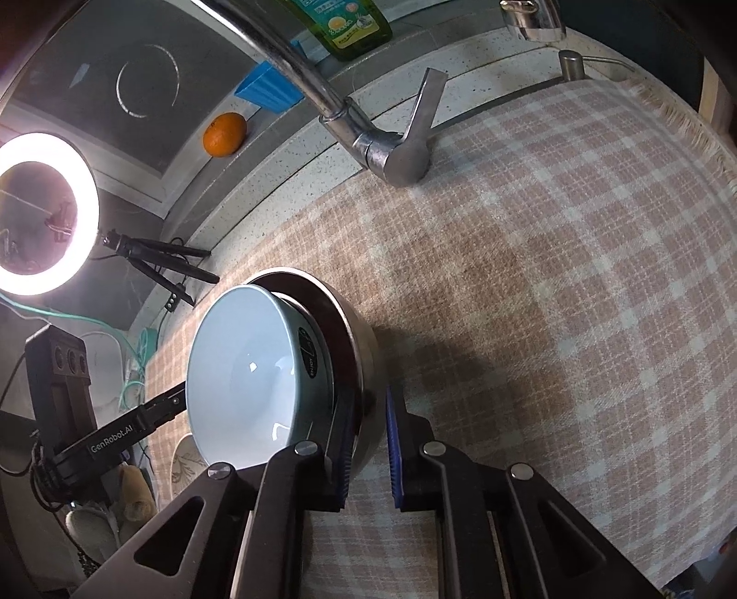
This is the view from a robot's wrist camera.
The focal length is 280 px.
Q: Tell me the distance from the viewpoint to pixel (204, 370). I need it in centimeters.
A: 16.5
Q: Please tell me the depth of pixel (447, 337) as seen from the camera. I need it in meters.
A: 0.178
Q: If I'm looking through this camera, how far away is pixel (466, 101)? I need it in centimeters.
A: 25.2
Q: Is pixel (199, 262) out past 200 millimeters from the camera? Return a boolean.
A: True
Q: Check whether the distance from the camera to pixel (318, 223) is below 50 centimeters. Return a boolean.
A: True
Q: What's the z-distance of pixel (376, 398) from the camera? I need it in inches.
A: 5.0
